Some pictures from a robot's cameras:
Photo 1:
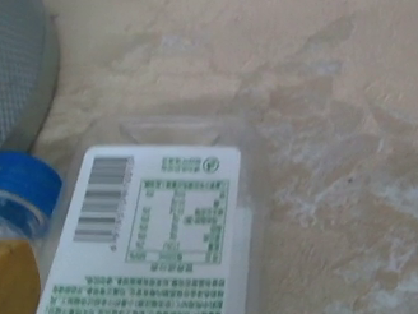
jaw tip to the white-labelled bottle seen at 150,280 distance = 0.062 m
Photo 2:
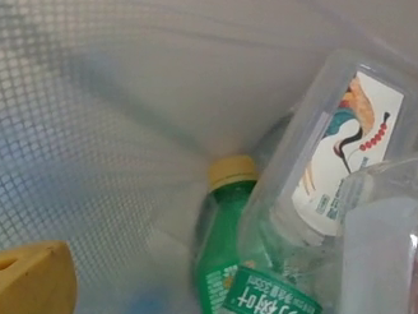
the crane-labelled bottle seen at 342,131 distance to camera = 0.231 m
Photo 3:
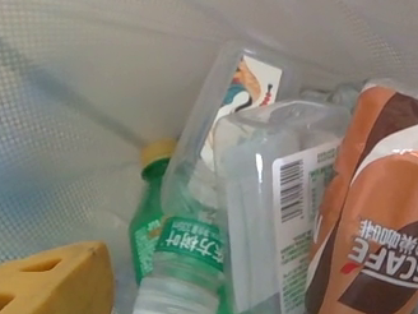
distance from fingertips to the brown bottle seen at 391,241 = 0.118 m
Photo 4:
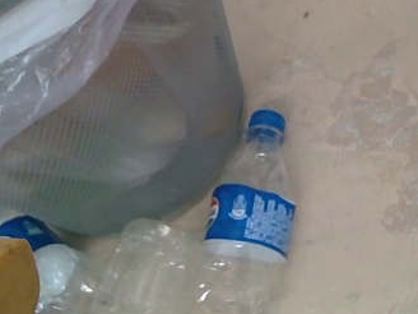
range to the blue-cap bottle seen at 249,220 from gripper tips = 0.265 m
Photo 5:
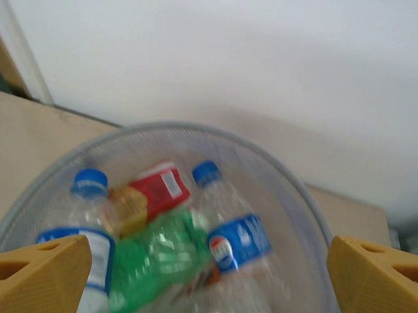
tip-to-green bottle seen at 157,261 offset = left: 0.042 m, down: 0.099 m, forward: 0.078 m
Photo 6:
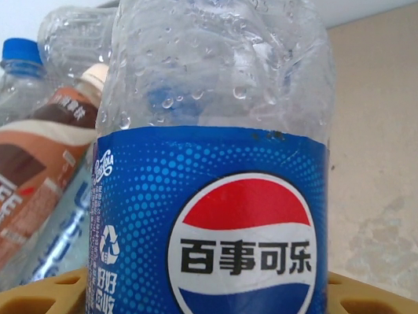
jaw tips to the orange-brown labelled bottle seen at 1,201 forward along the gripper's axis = 0.054 m
